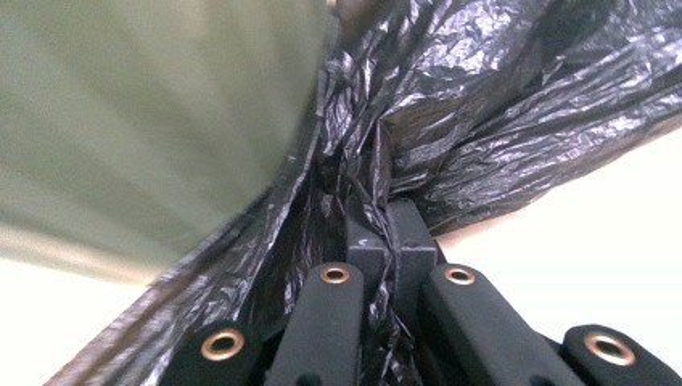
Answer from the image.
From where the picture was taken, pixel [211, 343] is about 57mm away.
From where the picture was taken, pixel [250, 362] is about 53mm away.
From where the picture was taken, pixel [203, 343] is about 57mm away.
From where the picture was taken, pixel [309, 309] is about 63mm away.
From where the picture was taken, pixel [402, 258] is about 79mm away.
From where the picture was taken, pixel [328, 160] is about 105mm away.
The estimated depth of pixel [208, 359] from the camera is 53mm.
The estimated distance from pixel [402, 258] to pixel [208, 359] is 44mm.
